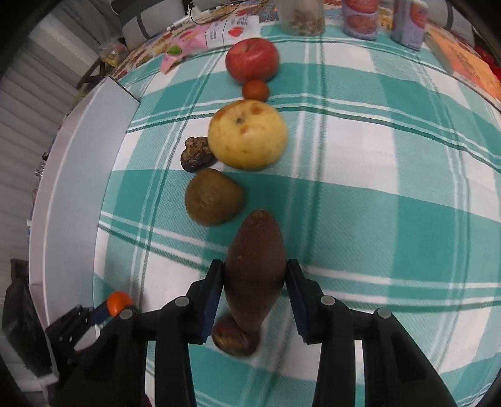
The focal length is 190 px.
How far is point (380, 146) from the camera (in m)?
0.146
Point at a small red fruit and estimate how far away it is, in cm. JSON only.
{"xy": [255, 90], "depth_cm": 17.8}
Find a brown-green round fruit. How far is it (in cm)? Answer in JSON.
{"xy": [214, 197], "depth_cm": 14.2}
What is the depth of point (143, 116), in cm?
27.1
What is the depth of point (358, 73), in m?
0.168
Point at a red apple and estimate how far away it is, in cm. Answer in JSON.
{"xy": [252, 59], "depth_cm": 16.3}
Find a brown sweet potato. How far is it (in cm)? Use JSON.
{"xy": [254, 265], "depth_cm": 10.3}
